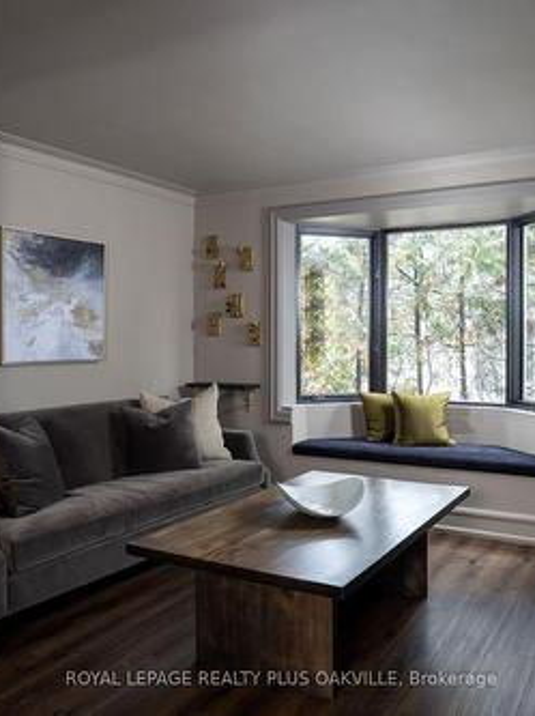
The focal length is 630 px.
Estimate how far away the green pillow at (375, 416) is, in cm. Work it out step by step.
Edges: (376, 392), (379, 441)
Actual span ≈ 36.3 cm
Apparent span = √((379 − 376)² + (441 − 392)²) = 49 px
Depth = focal length × actual span / apparent span = 630 × 36.3 / 49 = 466.7 cm
